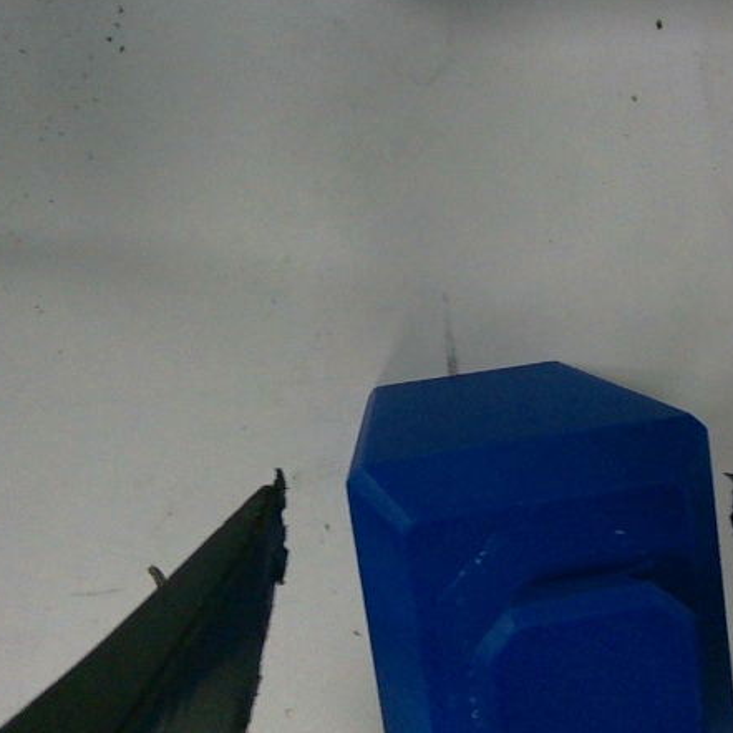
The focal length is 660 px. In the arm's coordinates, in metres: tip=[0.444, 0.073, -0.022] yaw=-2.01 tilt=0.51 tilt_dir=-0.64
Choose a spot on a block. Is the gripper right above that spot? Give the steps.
Block: at (538, 553)
Where the gripper would land: (482, 491)
Error right in the picture ~ 0.000 m
Error up in the picture ~ 0.001 m
Picture right, in the arm's axes = (cos(yaw), sin(yaw)) = (cos(-2.01), sin(-2.01)) = (-0.425, -0.905)
Picture up, in the arm's axes = (-sin(yaw), cos(yaw)) = (0.905, -0.425)
Move = error right * picture right + error up * picture up = 0.000 * (-0.425, -0.905) + 0.001 * (0.905, -0.425) = (0.001, 0.000) m
Goal = tip + move = (0.444, 0.073) + (0.001, 0.000) = (0.445, 0.073) m
Distance to move = sqrt(0.001**2 + 0.000**2) = 0.001 m
Lined up (within 0.02 m)? 0.001 < 0.02, so yes
